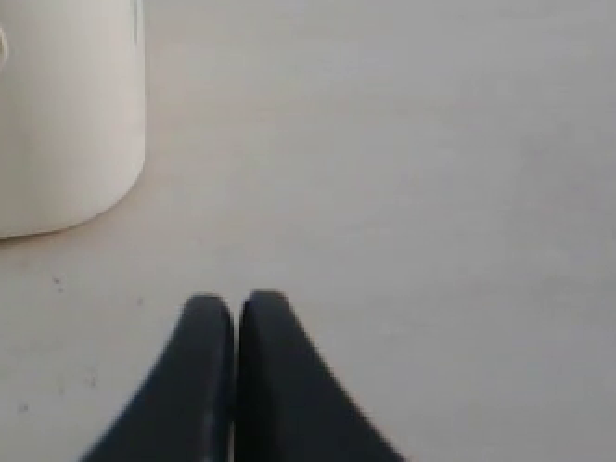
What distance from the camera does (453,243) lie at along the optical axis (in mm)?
389

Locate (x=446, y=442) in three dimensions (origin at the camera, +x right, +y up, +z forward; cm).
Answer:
(4.5, -6.9, 32.2)

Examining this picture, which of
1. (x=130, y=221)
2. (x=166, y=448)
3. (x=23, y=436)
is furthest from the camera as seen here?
(x=130, y=221)

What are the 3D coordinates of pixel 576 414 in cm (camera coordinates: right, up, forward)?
(8.9, -6.0, 32.8)

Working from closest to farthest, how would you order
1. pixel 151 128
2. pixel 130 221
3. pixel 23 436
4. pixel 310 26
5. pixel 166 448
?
pixel 166 448 < pixel 23 436 < pixel 130 221 < pixel 151 128 < pixel 310 26

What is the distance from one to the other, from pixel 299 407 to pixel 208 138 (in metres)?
0.370

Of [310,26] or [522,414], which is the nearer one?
[522,414]

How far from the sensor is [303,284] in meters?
0.376

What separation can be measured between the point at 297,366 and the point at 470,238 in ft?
0.991

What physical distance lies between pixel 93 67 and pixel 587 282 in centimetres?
21.2

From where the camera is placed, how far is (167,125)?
18.21 inches

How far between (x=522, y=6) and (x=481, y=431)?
29.5 cm

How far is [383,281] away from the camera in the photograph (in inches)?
14.81

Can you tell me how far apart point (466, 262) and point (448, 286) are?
16 mm

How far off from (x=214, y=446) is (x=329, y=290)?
0.950ft

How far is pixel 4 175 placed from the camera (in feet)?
1.220

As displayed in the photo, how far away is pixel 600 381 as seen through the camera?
0.337 m

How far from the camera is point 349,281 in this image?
37.7 cm

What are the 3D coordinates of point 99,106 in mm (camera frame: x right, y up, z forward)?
(-87, 51, 373)

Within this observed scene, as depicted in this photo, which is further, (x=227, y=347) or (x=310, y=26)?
(x=310, y=26)

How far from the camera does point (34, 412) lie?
1.100ft

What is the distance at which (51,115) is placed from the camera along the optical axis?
14.14 inches

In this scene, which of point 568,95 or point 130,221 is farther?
point 568,95
